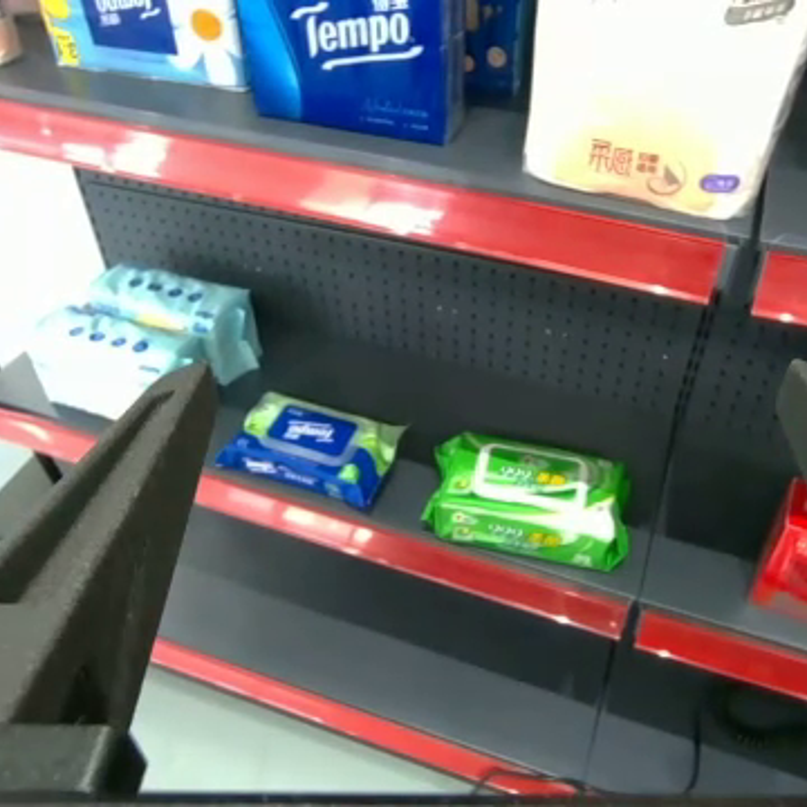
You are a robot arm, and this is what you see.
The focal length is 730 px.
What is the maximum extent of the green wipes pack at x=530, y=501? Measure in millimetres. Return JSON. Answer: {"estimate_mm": 172}
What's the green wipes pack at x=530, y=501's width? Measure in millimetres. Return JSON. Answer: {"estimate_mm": 106}
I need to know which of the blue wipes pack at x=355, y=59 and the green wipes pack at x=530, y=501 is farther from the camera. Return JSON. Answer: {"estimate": "green wipes pack"}
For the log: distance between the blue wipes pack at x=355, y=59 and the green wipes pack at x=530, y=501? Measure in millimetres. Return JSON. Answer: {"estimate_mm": 405}
